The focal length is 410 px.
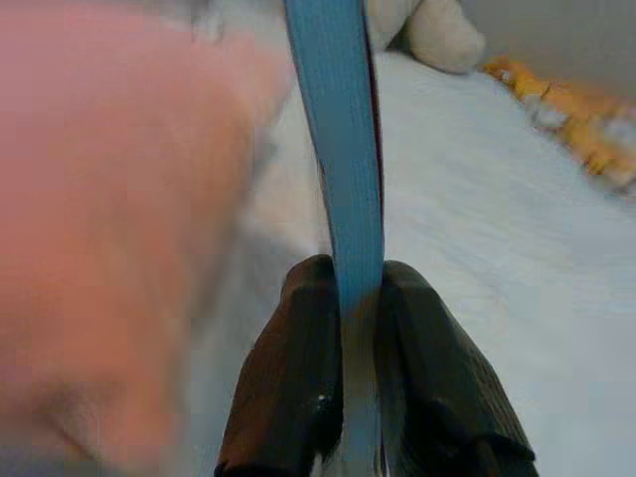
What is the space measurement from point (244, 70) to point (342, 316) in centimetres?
26.8

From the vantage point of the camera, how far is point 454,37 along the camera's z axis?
3.058 feet

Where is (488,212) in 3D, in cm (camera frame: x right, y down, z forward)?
(19.9, -3.1, 47.9)

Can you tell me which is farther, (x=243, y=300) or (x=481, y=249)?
(x=481, y=249)

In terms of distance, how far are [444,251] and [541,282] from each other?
10.2cm

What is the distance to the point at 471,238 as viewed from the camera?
1.380ft

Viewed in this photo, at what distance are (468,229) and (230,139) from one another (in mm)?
297

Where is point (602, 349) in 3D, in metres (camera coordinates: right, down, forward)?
(0.238, 0.094, 0.337)

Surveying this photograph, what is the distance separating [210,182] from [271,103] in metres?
0.137

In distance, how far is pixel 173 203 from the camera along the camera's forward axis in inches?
7.02

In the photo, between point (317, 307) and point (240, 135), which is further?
point (240, 135)

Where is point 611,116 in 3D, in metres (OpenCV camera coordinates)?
(0.732, -0.307, 1.007)

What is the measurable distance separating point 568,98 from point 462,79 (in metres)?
0.323

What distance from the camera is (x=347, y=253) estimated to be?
75 mm

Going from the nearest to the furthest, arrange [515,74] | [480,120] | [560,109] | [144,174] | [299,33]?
[299,33], [144,174], [480,120], [560,109], [515,74]

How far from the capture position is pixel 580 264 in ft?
1.445

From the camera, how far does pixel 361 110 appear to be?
66 mm

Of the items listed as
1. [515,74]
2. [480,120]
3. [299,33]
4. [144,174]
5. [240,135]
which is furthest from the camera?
[515,74]

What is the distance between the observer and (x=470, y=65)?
100.9 centimetres

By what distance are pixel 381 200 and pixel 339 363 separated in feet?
0.097

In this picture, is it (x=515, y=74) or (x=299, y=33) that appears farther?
(x=515, y=74)

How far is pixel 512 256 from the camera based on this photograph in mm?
415

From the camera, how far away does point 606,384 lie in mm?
307
